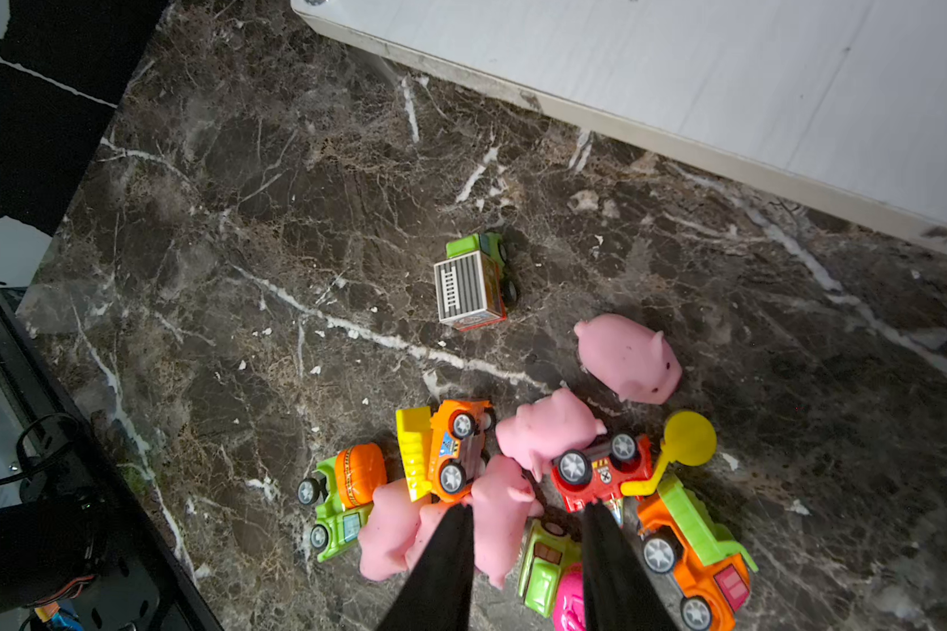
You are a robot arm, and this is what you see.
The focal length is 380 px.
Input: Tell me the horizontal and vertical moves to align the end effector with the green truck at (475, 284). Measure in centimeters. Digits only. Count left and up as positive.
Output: (+2.3, +1.3)
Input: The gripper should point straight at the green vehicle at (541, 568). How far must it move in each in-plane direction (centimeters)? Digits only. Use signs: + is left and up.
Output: (-0.8, -7.9)
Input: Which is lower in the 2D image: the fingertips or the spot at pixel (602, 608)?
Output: The spot at pixel (602, 608)
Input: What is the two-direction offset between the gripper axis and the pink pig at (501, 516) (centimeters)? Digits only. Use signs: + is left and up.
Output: (+1.0, -6.7)
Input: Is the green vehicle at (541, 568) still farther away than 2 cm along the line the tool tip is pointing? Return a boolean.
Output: True
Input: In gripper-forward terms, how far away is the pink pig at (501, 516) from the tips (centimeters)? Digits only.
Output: 4.9
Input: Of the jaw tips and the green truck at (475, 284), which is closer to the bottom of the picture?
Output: The jaw tips
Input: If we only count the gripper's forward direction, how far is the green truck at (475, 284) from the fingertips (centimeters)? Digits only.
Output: 10.4
